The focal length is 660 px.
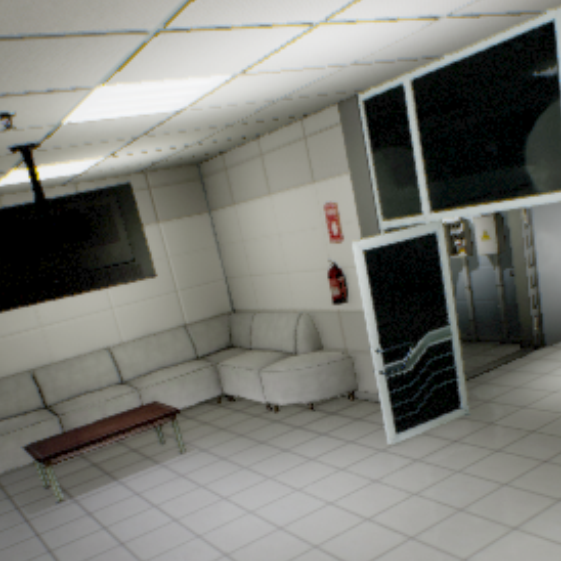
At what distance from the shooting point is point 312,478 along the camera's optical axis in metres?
5.82

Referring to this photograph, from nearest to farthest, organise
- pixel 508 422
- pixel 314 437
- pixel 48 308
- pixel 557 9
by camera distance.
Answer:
pixel 557 9 → pixel 508 422 → pixel 314 437 → pixel 48 308

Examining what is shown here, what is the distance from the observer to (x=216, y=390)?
9.21m

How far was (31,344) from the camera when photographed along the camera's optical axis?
8.86 metres

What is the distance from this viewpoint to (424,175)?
6.49m

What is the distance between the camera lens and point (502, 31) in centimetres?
547

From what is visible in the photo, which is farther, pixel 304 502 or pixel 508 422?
pixel 508 422

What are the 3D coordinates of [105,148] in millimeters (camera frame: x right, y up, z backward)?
(-1679, 1177, -6854)

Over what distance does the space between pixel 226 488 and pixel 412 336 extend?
232 centimetres

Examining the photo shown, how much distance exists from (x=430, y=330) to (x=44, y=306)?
17.3 feet

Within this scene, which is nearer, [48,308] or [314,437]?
[314,437]

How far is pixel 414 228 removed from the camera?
6326 mm

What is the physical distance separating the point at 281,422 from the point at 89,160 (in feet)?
11.7

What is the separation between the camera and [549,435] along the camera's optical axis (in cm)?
562

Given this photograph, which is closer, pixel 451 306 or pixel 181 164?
pixel 451 306

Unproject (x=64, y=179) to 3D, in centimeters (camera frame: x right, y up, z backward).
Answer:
(-260, 111, -852)

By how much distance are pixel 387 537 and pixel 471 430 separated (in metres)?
2.07

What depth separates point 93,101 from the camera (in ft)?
15.6

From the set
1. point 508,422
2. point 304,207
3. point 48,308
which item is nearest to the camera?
point 508,422

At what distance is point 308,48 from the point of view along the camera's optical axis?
4602 millimetres

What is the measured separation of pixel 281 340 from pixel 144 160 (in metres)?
2.76

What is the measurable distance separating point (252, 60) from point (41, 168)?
11.6 feet

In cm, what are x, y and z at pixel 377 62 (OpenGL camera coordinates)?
(78, 163, -563)
